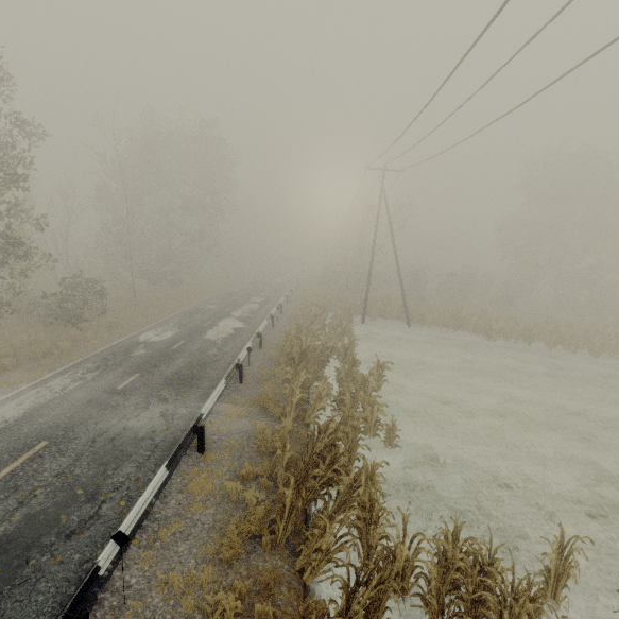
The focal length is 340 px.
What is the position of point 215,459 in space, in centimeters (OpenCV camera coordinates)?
(-269, 422, 957)

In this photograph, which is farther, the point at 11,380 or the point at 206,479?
the point at 11,380

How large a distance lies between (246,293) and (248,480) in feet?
98.9

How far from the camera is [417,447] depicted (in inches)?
465

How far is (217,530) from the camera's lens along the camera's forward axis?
7.26m

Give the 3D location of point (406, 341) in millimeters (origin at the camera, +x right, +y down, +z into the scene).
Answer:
(6833, 2258, 24452)

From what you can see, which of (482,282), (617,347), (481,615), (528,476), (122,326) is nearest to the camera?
(481,615)

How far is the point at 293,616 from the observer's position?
19.1 ft

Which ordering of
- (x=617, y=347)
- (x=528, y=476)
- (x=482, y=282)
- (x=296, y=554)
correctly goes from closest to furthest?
1. (x=296, y=554)
2. (x=528, y=476)
3. (x=617, y=347)
4. (x=482, y=282)

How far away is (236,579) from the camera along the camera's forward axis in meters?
6.25

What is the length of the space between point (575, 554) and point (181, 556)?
869 cm

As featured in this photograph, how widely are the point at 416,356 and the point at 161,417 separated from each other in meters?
15.5

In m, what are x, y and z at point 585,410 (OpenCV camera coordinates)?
(12.06, 4.41, 15.29)

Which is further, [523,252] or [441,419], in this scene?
[523,252]

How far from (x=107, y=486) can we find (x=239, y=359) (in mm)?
7613

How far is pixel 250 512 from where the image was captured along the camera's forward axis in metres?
7.80

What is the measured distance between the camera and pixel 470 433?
42.5 ft

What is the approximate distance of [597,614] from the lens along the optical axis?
6.67m

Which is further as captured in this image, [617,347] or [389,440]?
[617,347]
